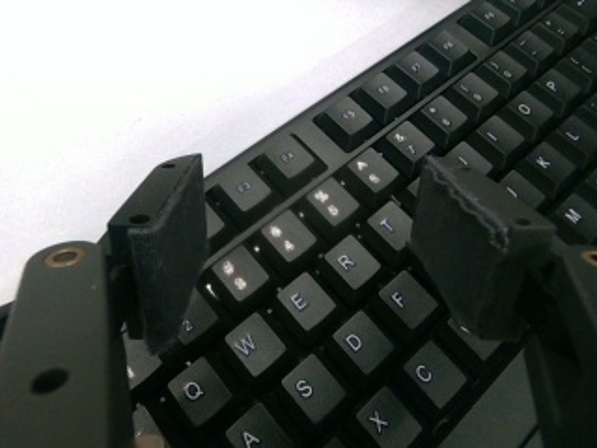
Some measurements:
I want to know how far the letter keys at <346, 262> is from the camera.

Around 124 millimeters

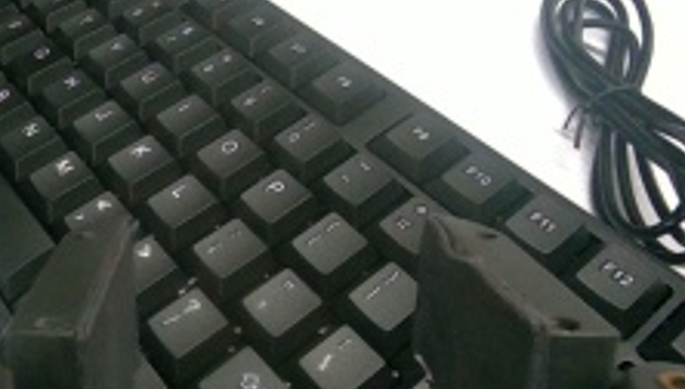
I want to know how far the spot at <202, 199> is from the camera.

Around 163 millimeters

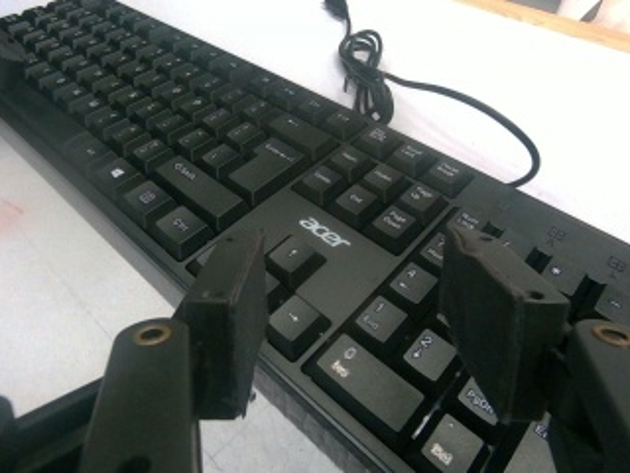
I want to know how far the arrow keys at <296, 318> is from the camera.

Around 142 millimeters

